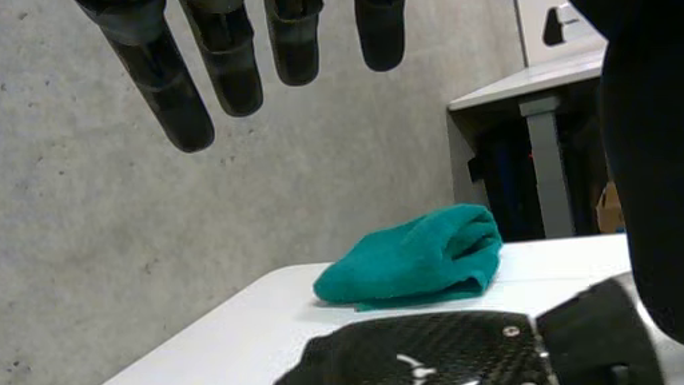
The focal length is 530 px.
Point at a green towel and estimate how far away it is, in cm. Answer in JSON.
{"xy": [440, 257], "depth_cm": 58.7}
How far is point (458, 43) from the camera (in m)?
1.830
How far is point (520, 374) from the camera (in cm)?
22.2
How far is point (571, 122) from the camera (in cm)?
172.3
